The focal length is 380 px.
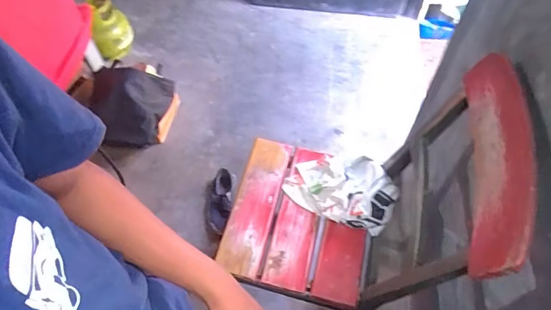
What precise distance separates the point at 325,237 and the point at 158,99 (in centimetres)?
97.5

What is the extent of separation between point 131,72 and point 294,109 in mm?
706

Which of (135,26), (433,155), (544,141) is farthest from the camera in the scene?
(135,26)

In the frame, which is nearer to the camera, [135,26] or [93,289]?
[93,289]

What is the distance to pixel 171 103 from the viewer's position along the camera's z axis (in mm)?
1620

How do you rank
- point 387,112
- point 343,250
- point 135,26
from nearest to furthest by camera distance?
point 343,250 < point 387,112 < point 135,26

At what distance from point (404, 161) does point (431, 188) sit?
159 millimetres

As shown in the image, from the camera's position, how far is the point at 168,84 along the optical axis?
5.253 ft

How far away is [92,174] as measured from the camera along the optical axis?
44.0cm

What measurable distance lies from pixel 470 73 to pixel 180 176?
1.20 m

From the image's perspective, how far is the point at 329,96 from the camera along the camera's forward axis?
1.70 metres

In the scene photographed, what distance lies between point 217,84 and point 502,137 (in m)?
1.42

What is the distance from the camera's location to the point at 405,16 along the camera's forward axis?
6.137ft

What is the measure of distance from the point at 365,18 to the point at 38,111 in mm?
1811

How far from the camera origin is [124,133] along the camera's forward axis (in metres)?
1.53

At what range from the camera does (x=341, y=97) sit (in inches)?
65.82

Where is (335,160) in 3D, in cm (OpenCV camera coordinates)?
(17.0, 1.6, 107.3)

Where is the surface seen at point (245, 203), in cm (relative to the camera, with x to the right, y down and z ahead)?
(-8.2, 13.3, 104.7)

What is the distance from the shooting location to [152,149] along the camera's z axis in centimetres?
169.3

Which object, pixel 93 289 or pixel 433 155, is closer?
pixel 93 289

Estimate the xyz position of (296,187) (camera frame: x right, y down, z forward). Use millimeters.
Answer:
(60, 90, 1056)

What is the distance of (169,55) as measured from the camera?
1931 mm

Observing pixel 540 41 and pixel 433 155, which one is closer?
pixel 540 41
